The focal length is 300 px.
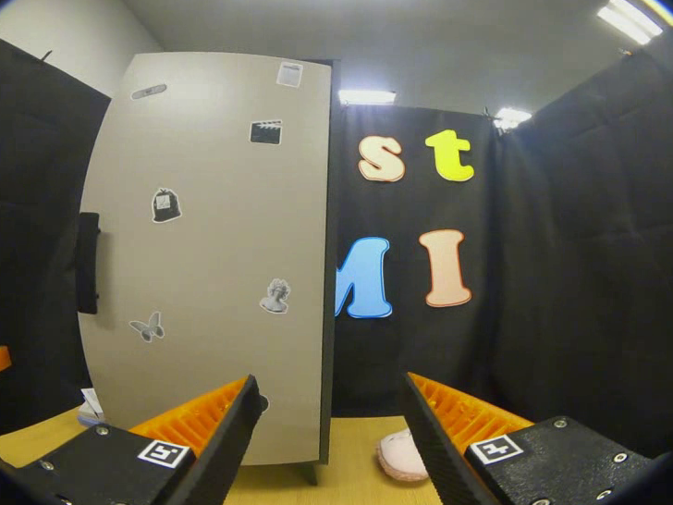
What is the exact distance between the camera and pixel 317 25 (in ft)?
4.630

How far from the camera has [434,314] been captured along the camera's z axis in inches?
36.30

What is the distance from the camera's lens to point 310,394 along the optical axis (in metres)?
0.366

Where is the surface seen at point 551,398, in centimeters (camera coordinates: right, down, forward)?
(64.2, 49.3, 59.6)

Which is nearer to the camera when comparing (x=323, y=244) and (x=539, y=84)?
(x=323, y=244)

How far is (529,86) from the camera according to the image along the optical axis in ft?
5.519

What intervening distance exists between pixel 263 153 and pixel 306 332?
0.273 m

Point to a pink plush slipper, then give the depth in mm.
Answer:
(402, 454), 471 mm

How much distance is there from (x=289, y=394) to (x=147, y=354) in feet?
0.646

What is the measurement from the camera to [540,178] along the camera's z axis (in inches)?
32.91

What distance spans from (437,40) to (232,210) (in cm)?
210.6

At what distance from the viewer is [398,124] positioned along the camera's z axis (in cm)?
112.3

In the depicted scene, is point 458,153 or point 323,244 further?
point 458,153

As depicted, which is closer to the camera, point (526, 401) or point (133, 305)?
point (133, 305)

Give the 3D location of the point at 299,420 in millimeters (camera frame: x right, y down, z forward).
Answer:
(-50, 275, 359)

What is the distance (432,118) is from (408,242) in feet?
2.233

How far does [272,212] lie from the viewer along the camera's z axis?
36.0 centimetres

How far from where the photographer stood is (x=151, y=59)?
11.31 inches
